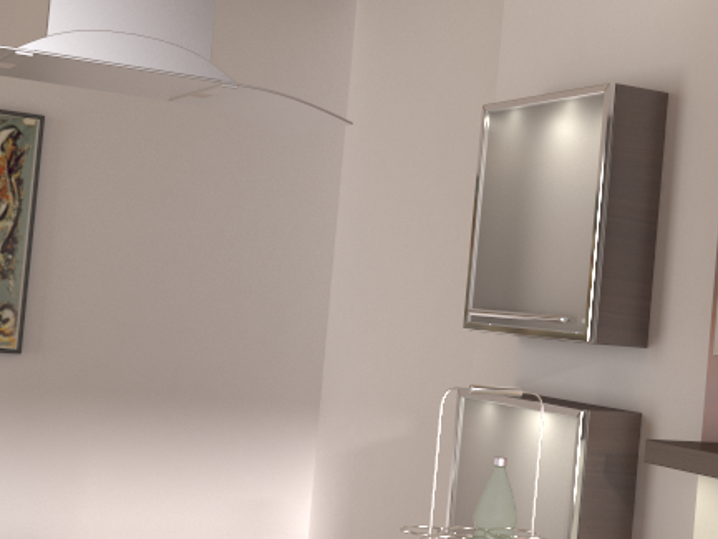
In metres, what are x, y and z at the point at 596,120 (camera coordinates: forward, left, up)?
(3.38, -0.55, 0.35)

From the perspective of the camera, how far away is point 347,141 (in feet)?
17.9

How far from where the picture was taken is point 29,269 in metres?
4.99

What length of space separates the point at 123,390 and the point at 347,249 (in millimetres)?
938

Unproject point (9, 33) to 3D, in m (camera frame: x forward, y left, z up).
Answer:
(4.97, 1.16, 0.78)

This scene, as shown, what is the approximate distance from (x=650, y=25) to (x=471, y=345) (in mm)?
1312

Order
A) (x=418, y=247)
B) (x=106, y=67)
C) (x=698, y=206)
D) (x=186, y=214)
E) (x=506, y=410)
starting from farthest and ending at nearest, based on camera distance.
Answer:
1. (x=186, y=214)
2. (x=418, y=247)
3. (x=506, y=410)
4. (x=698, y=206)
5. (x=106, y=67)

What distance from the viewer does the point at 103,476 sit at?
5.12m

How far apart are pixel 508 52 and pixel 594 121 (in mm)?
784

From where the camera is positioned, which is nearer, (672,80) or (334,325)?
(672,80)

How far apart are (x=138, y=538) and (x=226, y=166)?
134 cm

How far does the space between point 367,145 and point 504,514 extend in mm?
2744

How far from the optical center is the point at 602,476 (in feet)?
11.0

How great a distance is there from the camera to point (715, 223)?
10.5 feet

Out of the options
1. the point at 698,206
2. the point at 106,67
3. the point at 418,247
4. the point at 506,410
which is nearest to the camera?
the point at 106,67

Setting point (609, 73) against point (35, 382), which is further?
point (35, 382)

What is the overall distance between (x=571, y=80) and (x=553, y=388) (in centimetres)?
80

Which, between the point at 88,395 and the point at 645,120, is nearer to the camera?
the point at 645,120

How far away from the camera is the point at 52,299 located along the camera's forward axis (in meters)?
5.04

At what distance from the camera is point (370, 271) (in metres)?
5.16

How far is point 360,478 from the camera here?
508 centimetres

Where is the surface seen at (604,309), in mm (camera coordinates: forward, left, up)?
(3335, -561, -91)

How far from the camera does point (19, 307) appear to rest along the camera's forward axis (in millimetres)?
4981
